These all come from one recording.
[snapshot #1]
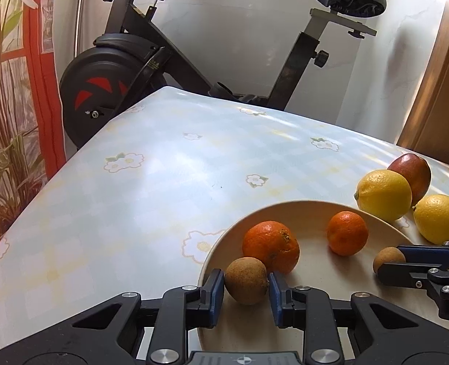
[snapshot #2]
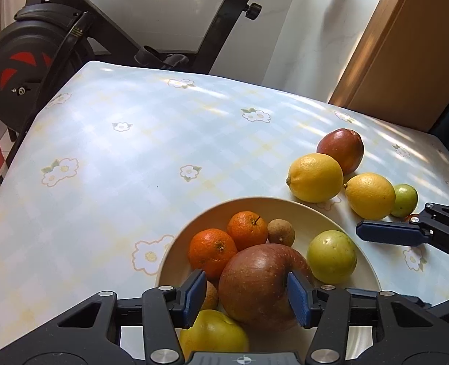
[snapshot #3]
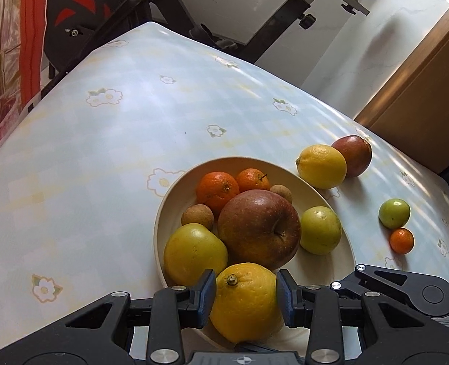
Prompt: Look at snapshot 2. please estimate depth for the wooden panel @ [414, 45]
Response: 42.5 cm

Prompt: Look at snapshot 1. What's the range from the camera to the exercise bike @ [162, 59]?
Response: 77.6 cm

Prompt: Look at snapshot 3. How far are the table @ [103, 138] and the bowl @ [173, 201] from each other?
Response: 11.6 cm

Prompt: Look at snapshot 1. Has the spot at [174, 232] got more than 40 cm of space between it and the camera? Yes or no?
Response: no

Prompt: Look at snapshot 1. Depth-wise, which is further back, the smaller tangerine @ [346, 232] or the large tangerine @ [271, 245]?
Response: the smaller tangerine

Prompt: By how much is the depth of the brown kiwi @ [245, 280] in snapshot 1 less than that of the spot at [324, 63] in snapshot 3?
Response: 84.3 cm

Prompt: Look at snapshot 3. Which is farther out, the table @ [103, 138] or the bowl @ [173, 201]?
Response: the table

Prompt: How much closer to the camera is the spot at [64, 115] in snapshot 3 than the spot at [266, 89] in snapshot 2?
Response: 21.3 cm

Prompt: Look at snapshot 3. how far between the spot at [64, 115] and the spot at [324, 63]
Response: 100.7 cm

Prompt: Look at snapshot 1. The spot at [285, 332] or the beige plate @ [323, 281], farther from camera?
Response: the beige plate @ [323, 281]

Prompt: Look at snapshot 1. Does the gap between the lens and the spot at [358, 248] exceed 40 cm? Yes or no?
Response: no

